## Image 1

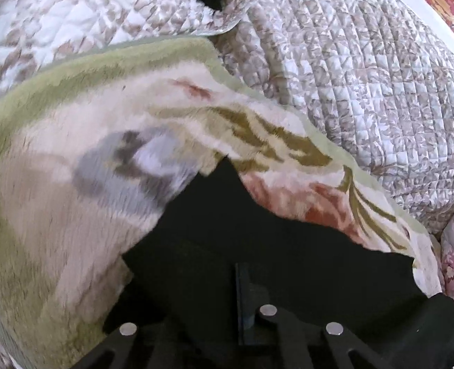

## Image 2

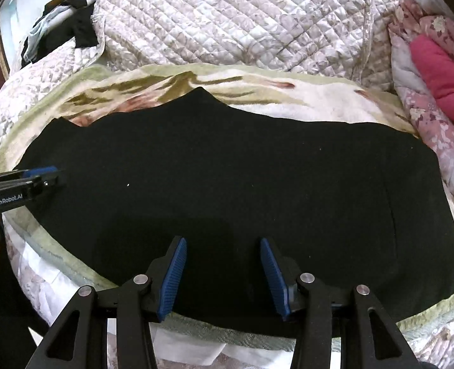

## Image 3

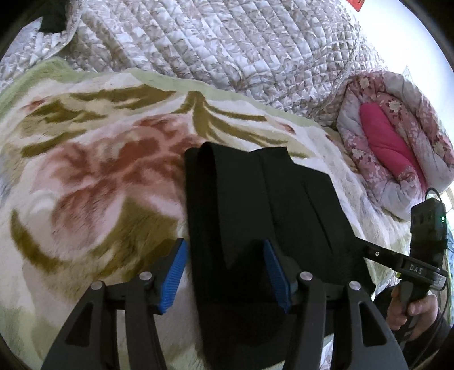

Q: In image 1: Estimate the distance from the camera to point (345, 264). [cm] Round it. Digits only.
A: 19
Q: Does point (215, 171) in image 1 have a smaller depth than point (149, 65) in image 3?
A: Yep
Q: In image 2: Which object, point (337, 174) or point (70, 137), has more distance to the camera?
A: point (70, 137)
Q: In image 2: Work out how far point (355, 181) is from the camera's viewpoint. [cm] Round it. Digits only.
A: 14
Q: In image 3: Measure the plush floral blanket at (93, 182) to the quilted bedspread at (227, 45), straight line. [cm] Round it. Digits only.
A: 40
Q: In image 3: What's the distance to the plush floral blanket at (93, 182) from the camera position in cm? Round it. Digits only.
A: 13
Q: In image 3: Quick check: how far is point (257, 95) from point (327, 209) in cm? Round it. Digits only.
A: 36
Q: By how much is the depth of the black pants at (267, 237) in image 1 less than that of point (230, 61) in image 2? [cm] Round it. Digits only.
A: 25
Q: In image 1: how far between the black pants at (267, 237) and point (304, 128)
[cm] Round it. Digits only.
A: 25
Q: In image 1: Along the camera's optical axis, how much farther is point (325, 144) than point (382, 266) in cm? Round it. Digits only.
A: 18
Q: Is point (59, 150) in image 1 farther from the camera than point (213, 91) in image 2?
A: Nope
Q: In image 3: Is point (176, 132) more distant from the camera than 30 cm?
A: Nope
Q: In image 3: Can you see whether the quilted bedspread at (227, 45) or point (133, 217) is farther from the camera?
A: quilted bedspread at (227, 45)
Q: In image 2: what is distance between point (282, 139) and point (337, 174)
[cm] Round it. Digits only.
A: 6
